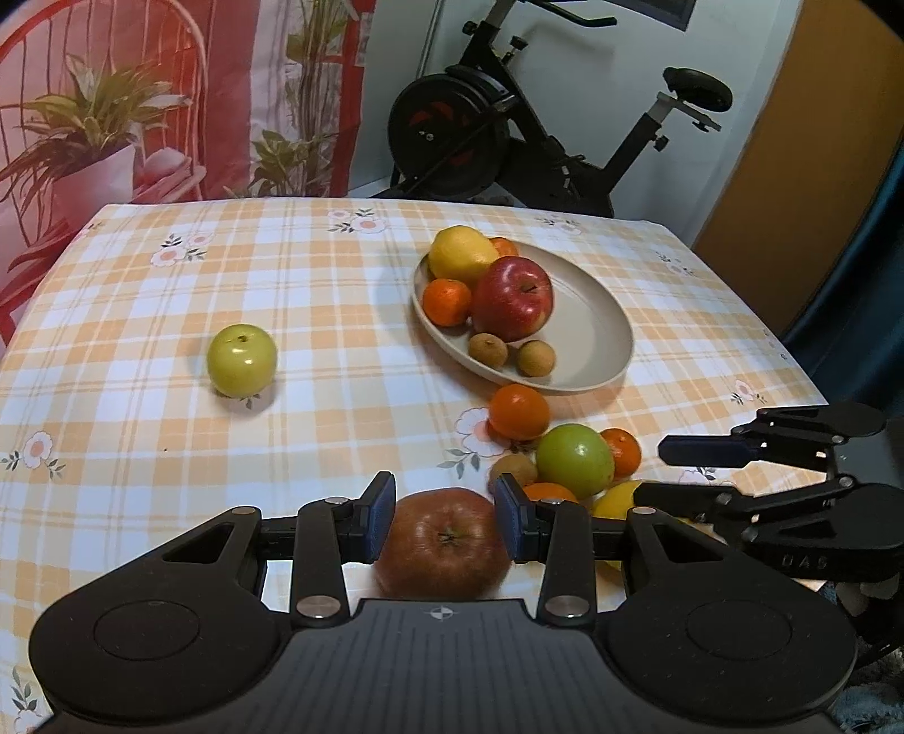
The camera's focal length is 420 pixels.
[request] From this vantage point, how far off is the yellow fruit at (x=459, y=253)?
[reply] Around 0.328 m.
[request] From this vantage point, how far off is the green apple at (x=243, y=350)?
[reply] Around 0.233 m.
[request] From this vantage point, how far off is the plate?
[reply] Around 0.372 m.
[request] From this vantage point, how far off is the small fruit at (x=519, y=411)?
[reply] Around 0.259 m.
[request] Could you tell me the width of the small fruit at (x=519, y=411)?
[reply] That'd be about 0.039 m.
